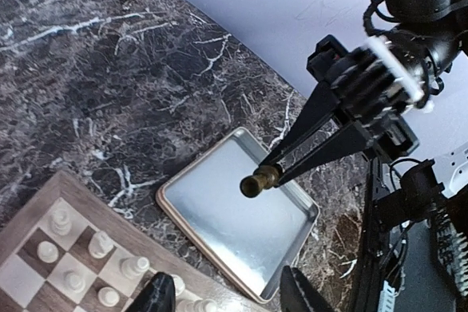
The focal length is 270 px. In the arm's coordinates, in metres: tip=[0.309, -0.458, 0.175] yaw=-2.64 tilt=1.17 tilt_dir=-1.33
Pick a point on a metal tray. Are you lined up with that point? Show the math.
Metal tray: at (250, 238)
Where the gripper would land if it went straight down: (129, 300)
Gap right in the image ≈ 0.129 m
Gap up in the image ≈ 0.083 m
Image right, in the arm's axes = (cos(yaw), sin(yaw)) = (cos(-2.64), sin(-2.64)) = (-0.877, -0.481)
Image up, in the arm's axes = (-sin(yaw), cos(yaw)) = (0.481, -0.877)
Move = gap right × image right + gap up × image up = 0.129 × (-0.877, -0.481) + 0.083 × (0.481, -0.877) = (-0.073, -0.135) m
Target = tip + move = (0.309, -0.458) + (-0.073, -0.135) = (0.236, -0.593) m
Distance to move = √((-0.073)² + (-0.135)²) = 0.153 m
Lined up (within 0.02 m)? 0.153 ≥ 0.02, so no
